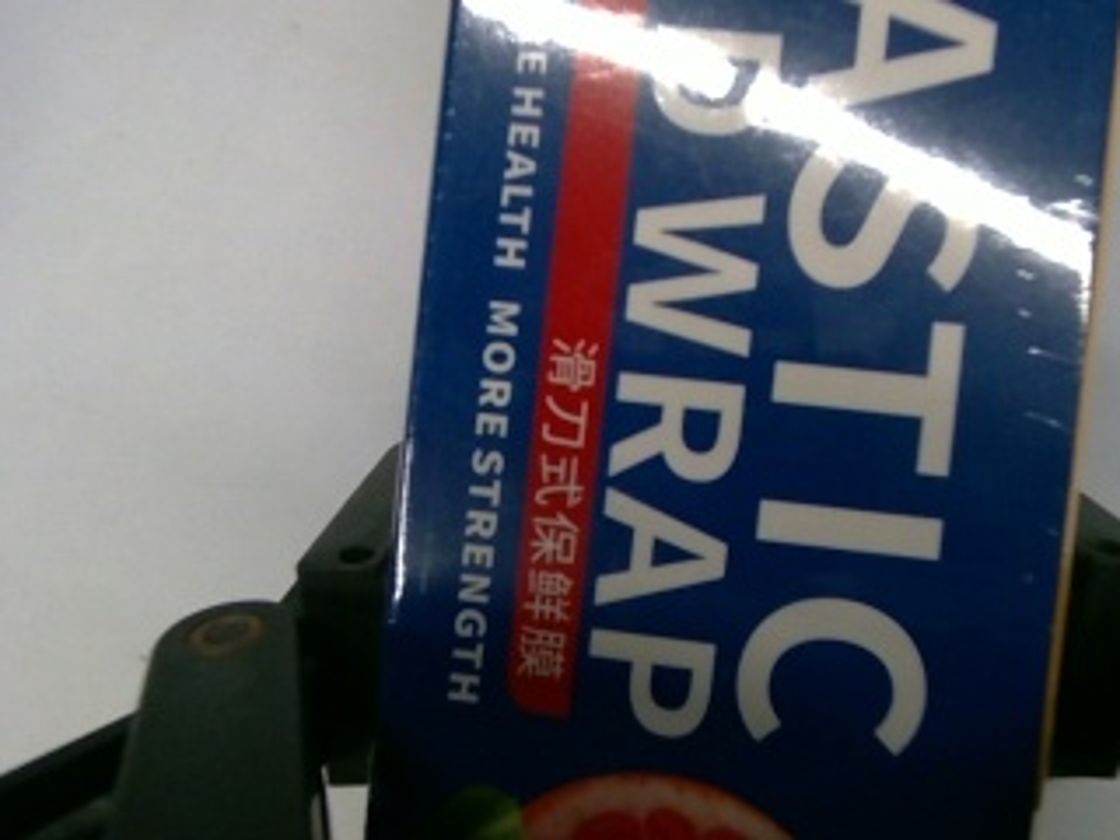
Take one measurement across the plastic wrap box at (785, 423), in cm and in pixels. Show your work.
True span ≈ 5.1 cm
Edge pixels: (409, 384), (1074, 454)
Span in pixels = √((1074 − 409)² + (454 − 384)²) = 669 px
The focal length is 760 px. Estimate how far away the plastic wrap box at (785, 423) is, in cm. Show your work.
Depth = focal length × true span ÷ span in pixels = 760 × 5.1 ÷ 669 = 5.8 cm
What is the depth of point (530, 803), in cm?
6.3
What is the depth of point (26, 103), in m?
0.122
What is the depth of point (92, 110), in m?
0.121
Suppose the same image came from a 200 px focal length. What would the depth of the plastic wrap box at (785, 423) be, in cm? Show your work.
Depth = focal length × true span ÷ span in pixels = 200 × 5.1 ÷ 669 = 1.5 cm
